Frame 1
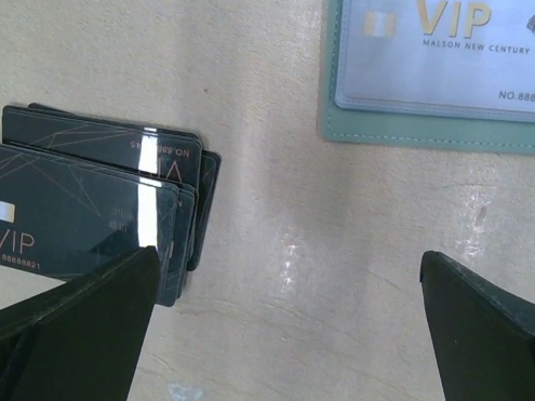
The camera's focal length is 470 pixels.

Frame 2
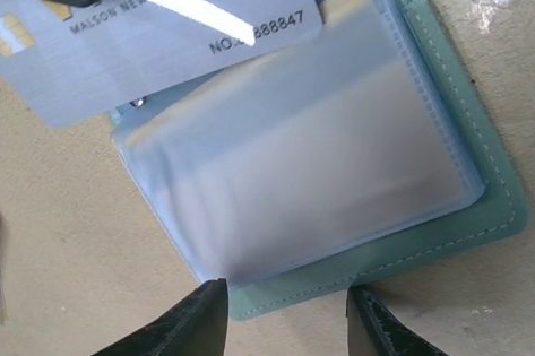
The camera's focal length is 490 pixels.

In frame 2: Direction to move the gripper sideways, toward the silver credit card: left.
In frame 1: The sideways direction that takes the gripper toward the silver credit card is right.
